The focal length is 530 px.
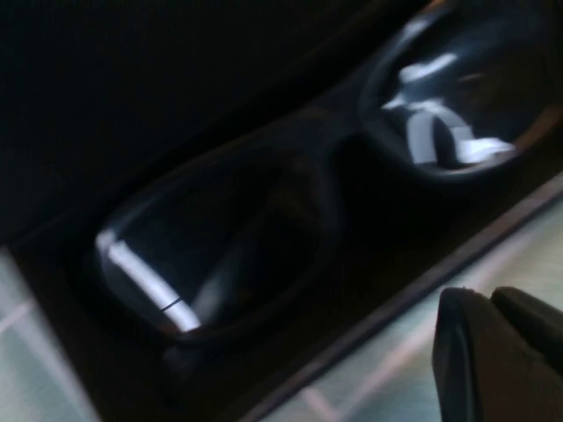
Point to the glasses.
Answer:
[290,185]

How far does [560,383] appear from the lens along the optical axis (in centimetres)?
7.4

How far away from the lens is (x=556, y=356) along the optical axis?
82mm

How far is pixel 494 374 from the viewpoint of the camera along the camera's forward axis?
0.075 m

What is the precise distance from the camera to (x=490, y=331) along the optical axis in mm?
90

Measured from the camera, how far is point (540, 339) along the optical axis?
0.289 feet

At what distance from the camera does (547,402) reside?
0.067 meters

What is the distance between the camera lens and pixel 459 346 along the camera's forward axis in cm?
8.6

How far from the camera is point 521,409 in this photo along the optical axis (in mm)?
65
